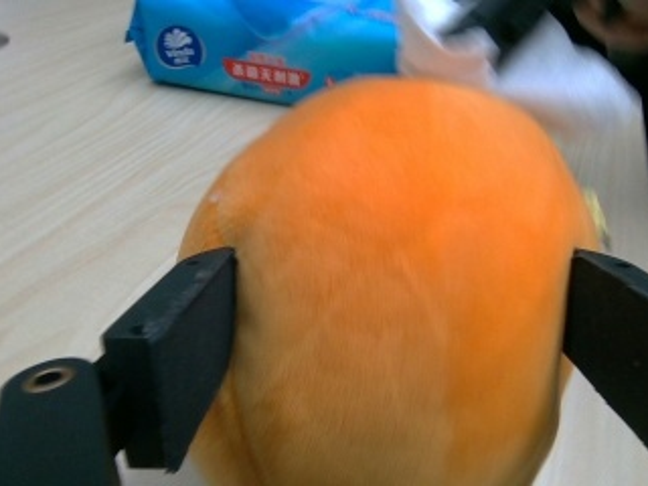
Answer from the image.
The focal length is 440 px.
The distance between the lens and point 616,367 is 7 cm.
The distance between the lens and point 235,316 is 9 cm.
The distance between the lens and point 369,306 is 7 cm.
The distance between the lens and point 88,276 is 20 cm.
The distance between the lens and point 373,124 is 9 cm.
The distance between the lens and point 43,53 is 36 cm.
